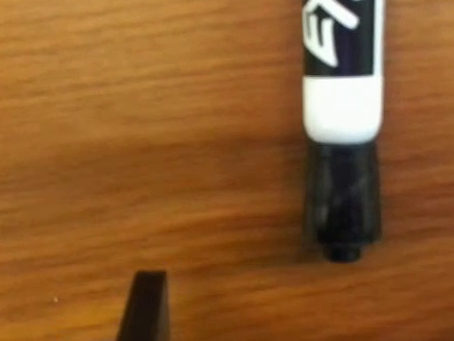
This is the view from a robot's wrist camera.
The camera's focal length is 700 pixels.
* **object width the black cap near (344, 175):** 1.8 cm
